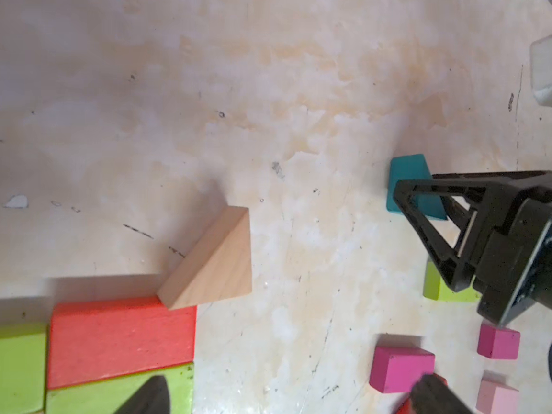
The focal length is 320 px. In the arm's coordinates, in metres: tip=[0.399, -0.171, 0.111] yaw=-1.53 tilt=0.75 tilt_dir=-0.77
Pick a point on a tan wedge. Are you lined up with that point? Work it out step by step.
Tan wedge: pixel (213, 261)
Spot straight below the gripper: (199, 320)
Offset right in the picture ≈ 0.001 m
Offset up in the picture ≈ 0.030 m
Picture right, in the arm's axes = (cos(yaw), sin(yaw)) = (cos(-1.53), sin(-1.53)) = (0.041, -0.999)
Picture up, in the arm's axes = (-sin(yaw), cos(yaw)) = (0.999, 0.041)
Move = offset right * picture right + offset up * picture up = 0.001 * (0.041, -0.999) + 0.030 * (0.999, 0.041) = (0.030, 0.000) m
Goal = tip + move = (0.399, -0.171) + (0.030, 0.000) = (0.429, -0.171) m
Length of the move = sqrt(0.030^2 + 0.000^2) = 0.030 m
Lined up (within 0.02 m)? 0.030 >= 0.02, so no
